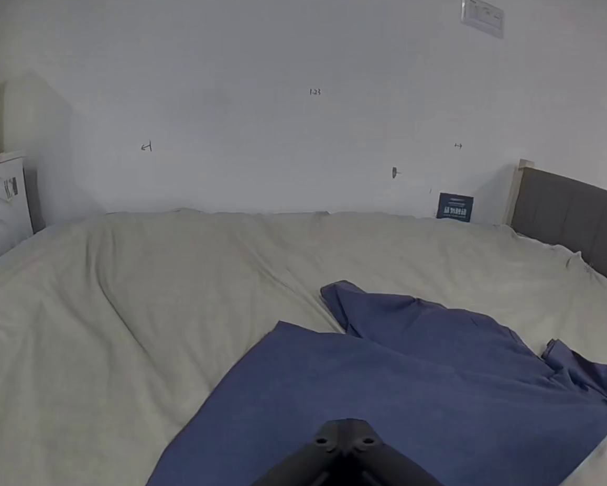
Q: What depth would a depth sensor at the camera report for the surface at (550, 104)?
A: Approximately 40.3 inches.
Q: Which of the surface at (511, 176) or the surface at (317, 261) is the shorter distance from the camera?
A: The closer one is the surface at (317, 261).
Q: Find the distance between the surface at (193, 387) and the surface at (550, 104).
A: Around 67.8 inches.
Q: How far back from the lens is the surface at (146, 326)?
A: Roughly 16.0 inches.
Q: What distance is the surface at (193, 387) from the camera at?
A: Looks like 12.0 inches.
